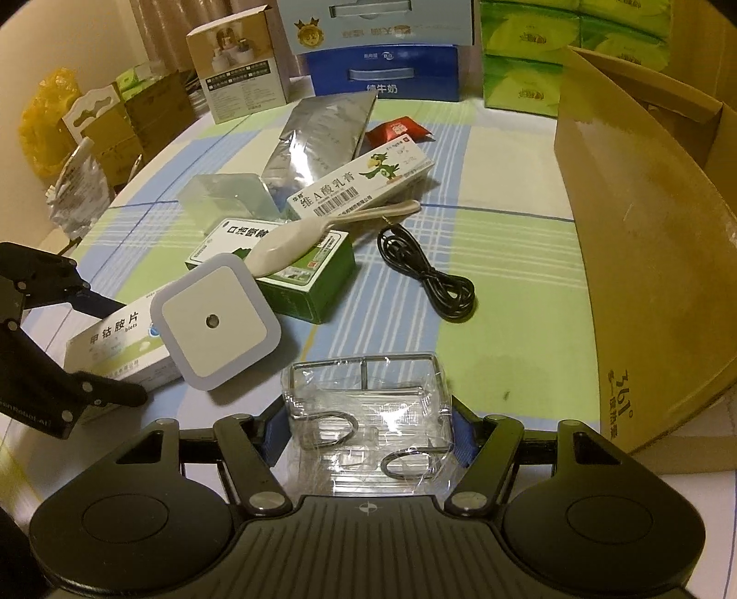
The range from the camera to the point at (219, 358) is 18 centimetres.
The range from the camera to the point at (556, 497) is 5 centimetres.
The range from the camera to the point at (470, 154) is 32 centimetres.
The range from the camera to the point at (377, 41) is 37 centimetres.
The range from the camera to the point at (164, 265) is 29 centimetres.
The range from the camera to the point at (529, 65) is 32 centimetres.
